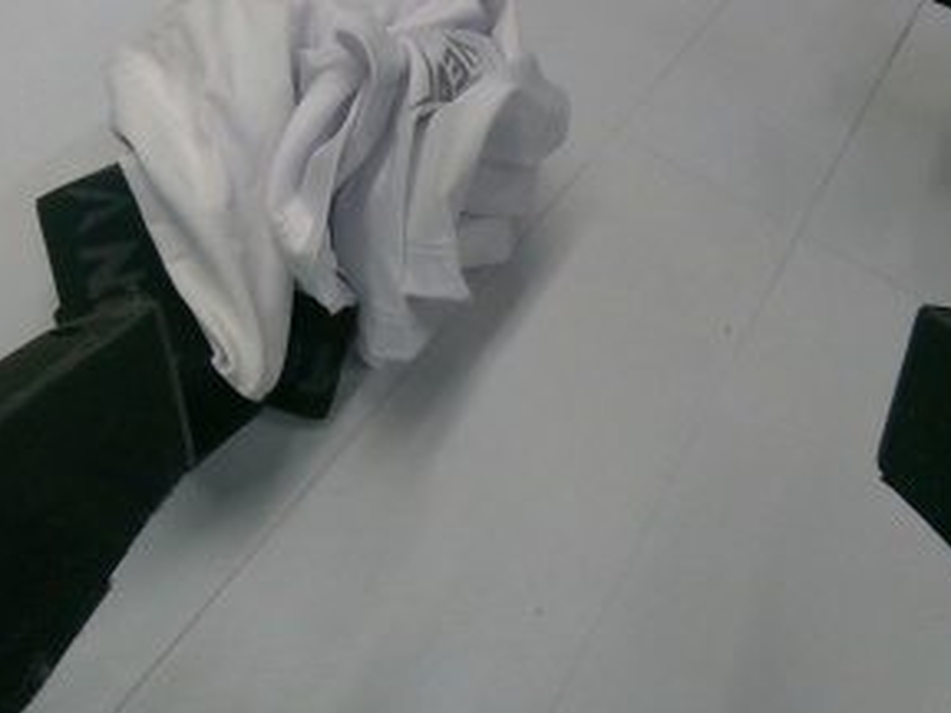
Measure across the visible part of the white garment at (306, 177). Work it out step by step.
Physical span ≈ 12.8 cm
Opposite edges: (148, 220), (566, 108)
Apparent span = sqrt((566 - 148)^2 + (220 - 108)^2) = 433 px
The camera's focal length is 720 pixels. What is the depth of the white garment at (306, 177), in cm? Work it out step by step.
Distance from the camera = focal length * physical span / apparent span = 720 * 12.8 / 433 = 21.3 cm
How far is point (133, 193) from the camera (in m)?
0.194
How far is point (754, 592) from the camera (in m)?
0.220
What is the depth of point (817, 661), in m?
0.212
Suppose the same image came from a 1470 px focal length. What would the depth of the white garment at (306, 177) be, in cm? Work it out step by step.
Distance from the camera = focal length * physical span / apparent span = 1470 * 12.8 / 433 = 43.5 cm
